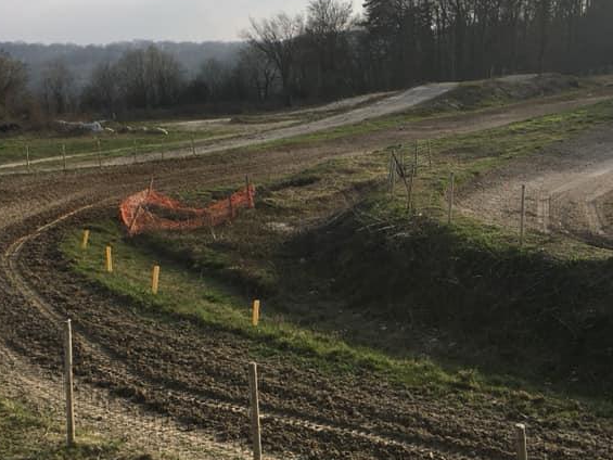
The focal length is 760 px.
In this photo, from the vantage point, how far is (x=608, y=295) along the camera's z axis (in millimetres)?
14933

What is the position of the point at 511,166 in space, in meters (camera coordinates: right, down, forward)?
(7.84, -2.42, 29.34)

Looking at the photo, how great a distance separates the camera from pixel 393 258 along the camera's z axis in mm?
18954

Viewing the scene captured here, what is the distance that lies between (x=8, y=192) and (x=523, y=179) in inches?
767

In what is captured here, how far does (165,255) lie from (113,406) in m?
10.4

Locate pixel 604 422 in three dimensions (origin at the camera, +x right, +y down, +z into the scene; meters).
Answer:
(4.57, 2.96, 11.67)

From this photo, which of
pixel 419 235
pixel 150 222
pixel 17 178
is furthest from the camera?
pixel 17 178

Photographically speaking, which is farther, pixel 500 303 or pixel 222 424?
pixel 500 303

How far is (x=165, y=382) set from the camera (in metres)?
12.9

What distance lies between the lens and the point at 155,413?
38.6 feet

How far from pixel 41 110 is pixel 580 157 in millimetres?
45879

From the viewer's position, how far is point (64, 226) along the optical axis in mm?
24080

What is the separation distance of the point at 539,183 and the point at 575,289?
11911mm

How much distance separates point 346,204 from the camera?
26201mm

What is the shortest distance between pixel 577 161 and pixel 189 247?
17.1 meters

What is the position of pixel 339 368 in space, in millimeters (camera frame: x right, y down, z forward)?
(587, 2517, 13716)

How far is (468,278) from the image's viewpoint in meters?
17.2

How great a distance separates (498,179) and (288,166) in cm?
1037

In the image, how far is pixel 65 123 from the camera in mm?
52365

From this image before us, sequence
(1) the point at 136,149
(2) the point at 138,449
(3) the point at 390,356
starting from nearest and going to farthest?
(2) the point at 138,449 < (3) the point at 390,356 < (1) the point at 136,149

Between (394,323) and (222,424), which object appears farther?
(394,323)

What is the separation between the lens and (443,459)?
1029cm

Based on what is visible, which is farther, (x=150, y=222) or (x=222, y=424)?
(x=150, y=222)
